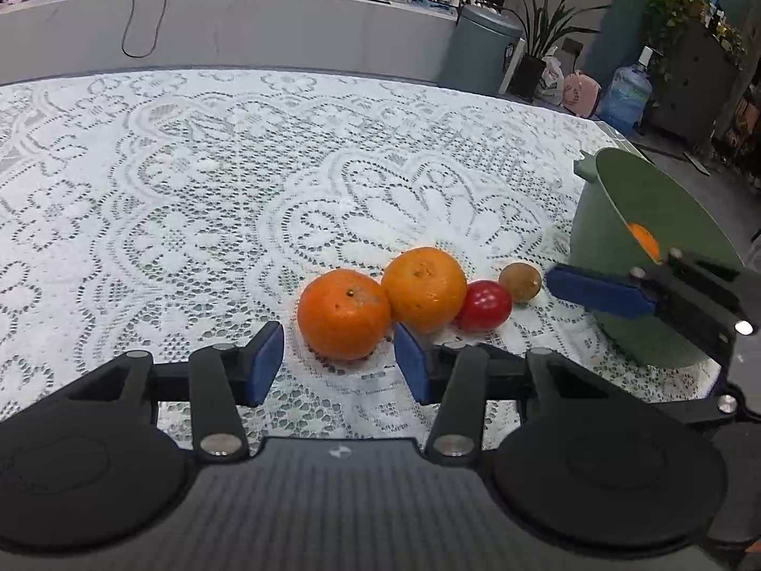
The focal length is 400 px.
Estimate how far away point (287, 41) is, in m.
1.338
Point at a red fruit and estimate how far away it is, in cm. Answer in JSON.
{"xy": [488, 303], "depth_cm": 20.5}
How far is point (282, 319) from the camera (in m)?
0.202
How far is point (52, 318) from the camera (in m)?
0.168
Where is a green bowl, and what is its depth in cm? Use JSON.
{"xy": [627, 190], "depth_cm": 29.4}
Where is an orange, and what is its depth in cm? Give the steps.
Location: (423, 282)
Opposite edges: (412, 249), (441, 328)
Span in pixels = sqrt((441 - 412)^2 + (328 - 249)^2) = 84 px
True span ≈ 4.4 cm
Depth = focal length * true span / span in pixels = 400 * 4.4 / 84 = 21.0 cm
